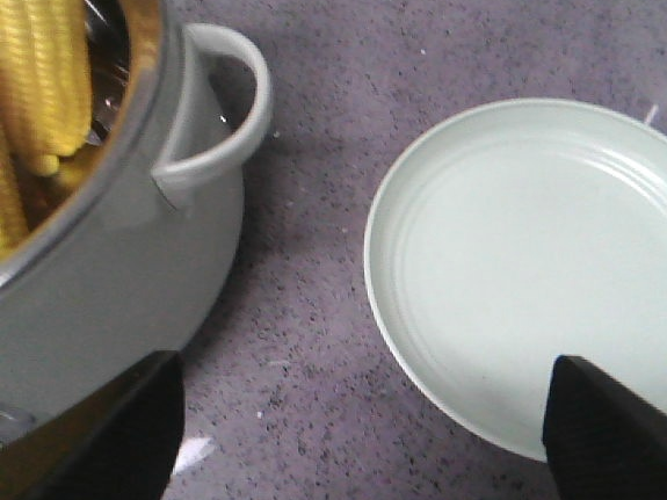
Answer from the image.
left or right for the cob @ (x=44, y=66)
Answer:
left
left or right for the white plate
Answer:
right
How far does the hand need to go straight ahead to be even with the white plate?
Answer:
0.204 metres
